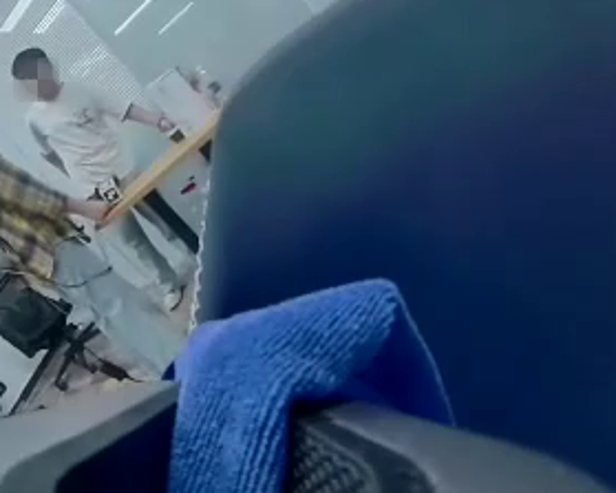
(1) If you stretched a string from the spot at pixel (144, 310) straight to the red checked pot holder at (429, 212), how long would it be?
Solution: not in view
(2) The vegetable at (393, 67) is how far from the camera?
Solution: vegetable not found
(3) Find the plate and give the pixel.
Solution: not in this picture
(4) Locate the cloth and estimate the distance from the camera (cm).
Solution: (257, 423), 7 cm
